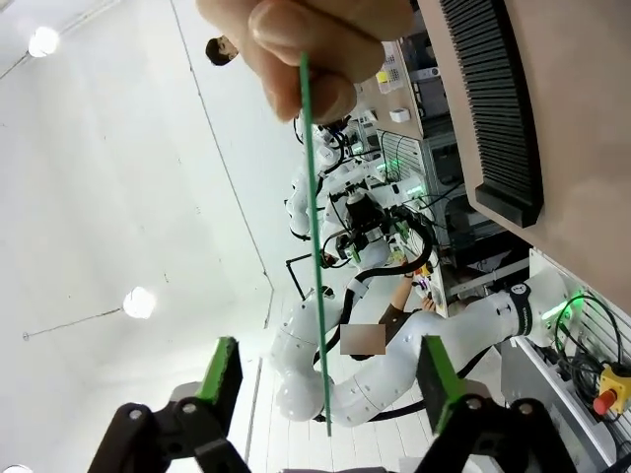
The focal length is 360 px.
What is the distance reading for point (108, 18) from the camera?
3.92 m

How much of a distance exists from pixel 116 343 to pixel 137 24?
202.99 inches

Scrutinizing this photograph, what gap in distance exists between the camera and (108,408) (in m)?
3.67

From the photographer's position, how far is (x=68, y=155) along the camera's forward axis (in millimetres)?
4365

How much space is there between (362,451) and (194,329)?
3544mm

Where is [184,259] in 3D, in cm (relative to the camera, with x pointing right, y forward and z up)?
(-213.4, 544.0, -23.8)

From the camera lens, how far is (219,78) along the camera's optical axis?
473.6cm

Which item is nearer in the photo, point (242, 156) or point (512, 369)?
point (512, 369)

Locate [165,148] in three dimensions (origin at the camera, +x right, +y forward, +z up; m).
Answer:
(-2.273, 4.831, 1.443)

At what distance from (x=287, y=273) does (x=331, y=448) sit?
360.4 cm

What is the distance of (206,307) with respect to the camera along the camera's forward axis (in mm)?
5773

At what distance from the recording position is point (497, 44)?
428 millimetres

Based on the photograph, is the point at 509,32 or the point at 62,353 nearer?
the point at 509,32

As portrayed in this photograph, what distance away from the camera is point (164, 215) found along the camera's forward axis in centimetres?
512.6

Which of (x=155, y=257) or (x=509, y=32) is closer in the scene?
(x=509, y=32)

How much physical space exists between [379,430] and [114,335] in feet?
15.36

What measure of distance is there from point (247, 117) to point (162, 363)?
3772 mm

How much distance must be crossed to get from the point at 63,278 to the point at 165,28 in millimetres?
4072

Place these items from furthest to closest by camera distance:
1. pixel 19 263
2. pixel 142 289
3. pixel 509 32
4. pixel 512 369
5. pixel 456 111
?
1. pixel 19 263
2. pixel 142 289
3. pixel 512 369
4. pixel 456 111
5. pixel 509 32

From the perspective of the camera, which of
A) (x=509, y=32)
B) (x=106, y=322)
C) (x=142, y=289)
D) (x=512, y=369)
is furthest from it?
(x=106, y=322)

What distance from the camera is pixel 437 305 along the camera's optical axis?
2.11 m

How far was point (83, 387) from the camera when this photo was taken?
411.2 cm

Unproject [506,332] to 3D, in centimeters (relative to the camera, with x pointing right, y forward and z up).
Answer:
(42.5, 70.4, -19.7)
